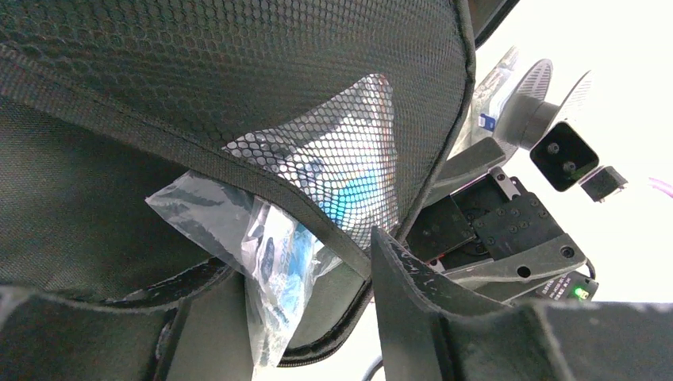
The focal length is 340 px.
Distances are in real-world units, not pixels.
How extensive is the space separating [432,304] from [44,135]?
0.105 m

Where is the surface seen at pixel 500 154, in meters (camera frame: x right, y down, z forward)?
(0.124, -0.029, 0.257)

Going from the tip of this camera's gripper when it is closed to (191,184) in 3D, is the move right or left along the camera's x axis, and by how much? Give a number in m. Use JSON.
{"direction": "left", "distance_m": 0.042}

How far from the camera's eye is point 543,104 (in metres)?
0.527

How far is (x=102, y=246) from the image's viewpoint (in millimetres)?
112

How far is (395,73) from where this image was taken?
175 millimetres

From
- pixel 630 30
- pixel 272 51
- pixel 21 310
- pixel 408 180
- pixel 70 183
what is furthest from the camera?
pixel 630 30

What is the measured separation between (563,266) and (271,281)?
0.193 meters

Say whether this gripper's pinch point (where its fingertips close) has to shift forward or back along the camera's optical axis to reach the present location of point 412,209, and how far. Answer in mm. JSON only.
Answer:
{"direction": "forward", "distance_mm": 63}

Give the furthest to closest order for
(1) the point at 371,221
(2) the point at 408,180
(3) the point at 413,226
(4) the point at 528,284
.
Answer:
(3) the point at 413,226
(4) the point at 528,284
(2) the point at 408,180
(1) the point at 371,221

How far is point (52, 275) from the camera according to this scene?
106 mm

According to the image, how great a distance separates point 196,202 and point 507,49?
0.555 meters

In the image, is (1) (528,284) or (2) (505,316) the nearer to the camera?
(2) (505,316)

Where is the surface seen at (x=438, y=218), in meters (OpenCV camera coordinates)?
(0.083, 0.021, 0.275)

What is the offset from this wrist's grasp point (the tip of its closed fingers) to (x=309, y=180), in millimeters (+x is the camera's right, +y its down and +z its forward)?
(-5, -22, -7)

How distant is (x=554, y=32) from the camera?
2.053ft

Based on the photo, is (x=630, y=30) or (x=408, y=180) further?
(x=630, y=30)

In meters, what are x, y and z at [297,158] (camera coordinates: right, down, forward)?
(-0.015, -0.014, 0.137)

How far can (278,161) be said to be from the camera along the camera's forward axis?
13.0 cm

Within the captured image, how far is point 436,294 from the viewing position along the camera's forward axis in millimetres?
77

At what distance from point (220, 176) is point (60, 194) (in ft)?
0.146

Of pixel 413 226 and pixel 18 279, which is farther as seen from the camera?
pixel 413 226

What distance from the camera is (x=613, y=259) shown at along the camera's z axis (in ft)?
2.004

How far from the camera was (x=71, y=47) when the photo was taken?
0.084 meters

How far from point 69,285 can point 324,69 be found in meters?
0.120

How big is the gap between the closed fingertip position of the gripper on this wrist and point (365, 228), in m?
0.035

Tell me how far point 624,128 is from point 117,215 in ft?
2.441
